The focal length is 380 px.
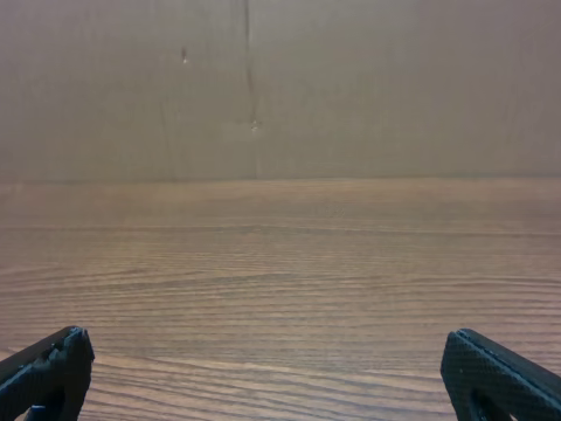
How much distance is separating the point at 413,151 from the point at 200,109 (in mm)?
342

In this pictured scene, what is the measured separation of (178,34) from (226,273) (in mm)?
370

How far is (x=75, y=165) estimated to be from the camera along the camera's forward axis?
66.7 cm

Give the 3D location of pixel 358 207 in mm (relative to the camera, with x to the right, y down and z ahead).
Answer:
(108, -4, 537)

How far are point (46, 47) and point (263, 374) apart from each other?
0.60 m

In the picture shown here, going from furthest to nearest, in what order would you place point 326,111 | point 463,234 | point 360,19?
point 326,111
point 360,19
point 463,234

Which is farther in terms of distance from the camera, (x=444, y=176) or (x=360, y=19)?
(x=444, y=176)

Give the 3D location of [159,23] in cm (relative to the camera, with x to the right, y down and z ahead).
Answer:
(-17.9, -27.6, 55.0)

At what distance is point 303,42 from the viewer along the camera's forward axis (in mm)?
546

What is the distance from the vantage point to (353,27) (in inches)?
20.92

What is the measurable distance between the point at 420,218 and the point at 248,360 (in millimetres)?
304

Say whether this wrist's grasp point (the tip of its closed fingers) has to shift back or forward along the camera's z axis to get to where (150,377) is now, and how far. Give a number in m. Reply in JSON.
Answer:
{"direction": "forward", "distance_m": 0.207}

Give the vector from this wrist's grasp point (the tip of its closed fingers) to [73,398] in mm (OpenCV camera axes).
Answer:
(-44, 9, -9)

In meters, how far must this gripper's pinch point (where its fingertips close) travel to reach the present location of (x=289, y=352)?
0.24

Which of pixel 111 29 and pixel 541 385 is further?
pixel 111 29

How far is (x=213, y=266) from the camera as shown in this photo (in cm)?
43.0

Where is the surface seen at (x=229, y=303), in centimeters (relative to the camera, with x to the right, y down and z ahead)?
(-5.1, 9.2, 37.5)

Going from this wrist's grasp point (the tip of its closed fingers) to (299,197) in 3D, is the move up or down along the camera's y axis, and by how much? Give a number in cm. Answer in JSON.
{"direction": "up", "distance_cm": 5.5}

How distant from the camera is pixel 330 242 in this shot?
1.516 feet

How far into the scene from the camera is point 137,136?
631 mm

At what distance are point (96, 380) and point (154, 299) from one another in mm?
98

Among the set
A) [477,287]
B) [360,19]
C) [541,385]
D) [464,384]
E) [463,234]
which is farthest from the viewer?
[360,19]

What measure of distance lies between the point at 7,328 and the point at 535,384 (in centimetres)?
43.4

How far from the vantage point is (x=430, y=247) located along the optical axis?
0.44m

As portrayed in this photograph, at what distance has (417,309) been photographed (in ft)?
1.16

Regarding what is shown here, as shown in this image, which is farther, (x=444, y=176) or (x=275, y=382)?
(x=444, y=176)

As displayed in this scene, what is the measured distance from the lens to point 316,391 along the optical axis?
285mm
